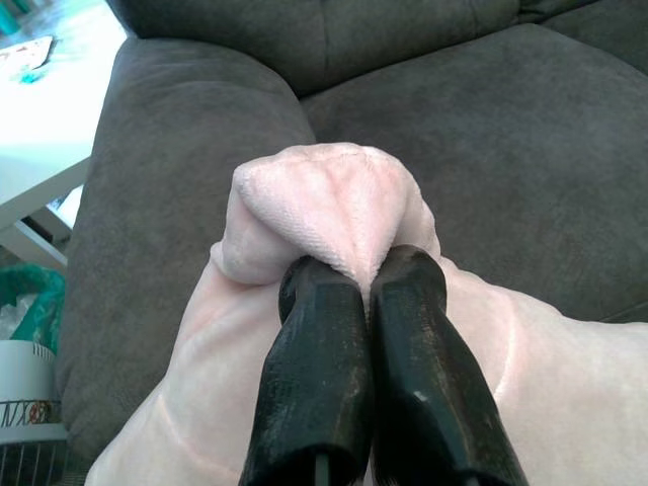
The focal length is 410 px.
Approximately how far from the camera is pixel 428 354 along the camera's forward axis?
6.0 cm

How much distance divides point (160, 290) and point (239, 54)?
438 millimetres

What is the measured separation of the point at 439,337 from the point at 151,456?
4.91 inches

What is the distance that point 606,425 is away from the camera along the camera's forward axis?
0.128 meters

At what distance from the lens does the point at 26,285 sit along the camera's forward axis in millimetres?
800

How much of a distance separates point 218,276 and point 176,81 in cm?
45.9

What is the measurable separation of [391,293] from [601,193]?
48.3 centimetres

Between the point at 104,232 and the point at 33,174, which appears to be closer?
the point at 104,232

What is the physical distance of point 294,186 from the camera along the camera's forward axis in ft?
0.315

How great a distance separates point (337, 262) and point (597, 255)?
1.463 ft

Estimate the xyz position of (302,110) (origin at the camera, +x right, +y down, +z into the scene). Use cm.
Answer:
(-3.2, -20.4, 63.3)

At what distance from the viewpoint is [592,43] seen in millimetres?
642

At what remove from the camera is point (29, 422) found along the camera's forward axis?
43.4cm

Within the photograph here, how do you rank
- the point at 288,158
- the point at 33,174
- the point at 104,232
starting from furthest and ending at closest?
the point at 33,174
the point at 104,232
the point at 288,158

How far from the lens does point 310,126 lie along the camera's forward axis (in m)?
0.615

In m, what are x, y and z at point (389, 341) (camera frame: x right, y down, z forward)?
(0.010, 0.015, 0.064)

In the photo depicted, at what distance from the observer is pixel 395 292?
71mm

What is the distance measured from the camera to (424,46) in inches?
26.78

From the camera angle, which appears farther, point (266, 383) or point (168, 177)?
point (168, 177)

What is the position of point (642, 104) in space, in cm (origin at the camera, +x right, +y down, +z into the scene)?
(40.7, -17.5, 51.2)

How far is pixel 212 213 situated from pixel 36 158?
0.727 m

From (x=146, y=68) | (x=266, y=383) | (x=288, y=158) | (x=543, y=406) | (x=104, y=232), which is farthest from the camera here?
(x=146, y=68)

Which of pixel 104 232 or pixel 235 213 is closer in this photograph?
pixel 235 213
